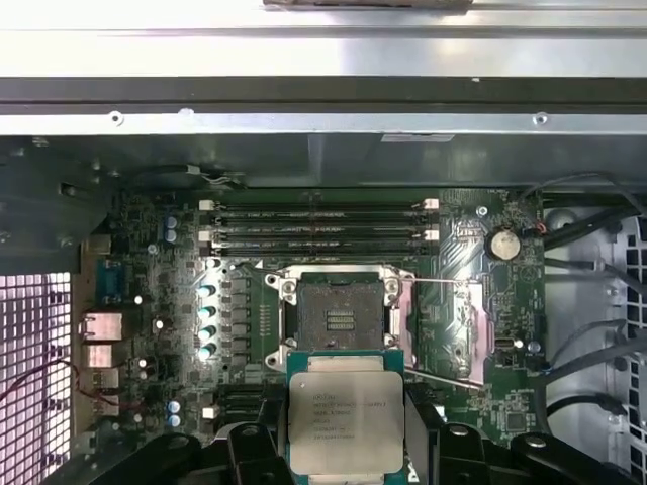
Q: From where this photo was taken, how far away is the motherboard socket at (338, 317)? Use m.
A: Looks like 0.274 m.
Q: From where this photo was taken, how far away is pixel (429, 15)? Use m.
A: Looks like 0.306 m.
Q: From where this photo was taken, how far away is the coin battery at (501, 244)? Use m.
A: Looks like 0.274 m.
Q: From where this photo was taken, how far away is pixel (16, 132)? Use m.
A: Looks like 0.129 m.
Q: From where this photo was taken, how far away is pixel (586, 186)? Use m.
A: Looks like 0.275 m.
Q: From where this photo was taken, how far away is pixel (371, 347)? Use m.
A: Looks like 0.274 m.
